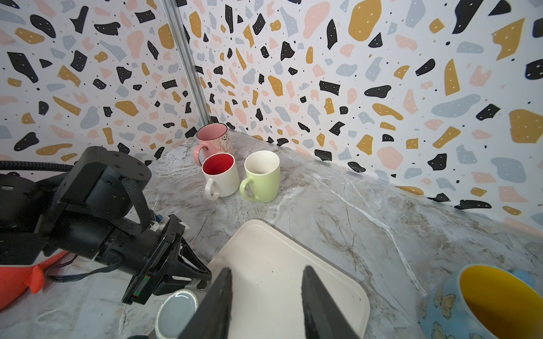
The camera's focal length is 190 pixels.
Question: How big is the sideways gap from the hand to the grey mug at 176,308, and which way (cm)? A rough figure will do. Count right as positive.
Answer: -12

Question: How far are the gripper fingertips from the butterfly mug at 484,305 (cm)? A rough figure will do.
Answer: 36

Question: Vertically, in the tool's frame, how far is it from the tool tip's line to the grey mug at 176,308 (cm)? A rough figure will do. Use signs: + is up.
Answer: -18

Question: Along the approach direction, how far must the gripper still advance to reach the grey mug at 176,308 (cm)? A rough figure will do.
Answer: 8

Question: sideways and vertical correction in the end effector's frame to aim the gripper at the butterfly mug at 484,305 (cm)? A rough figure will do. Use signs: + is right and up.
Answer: (29, -18)

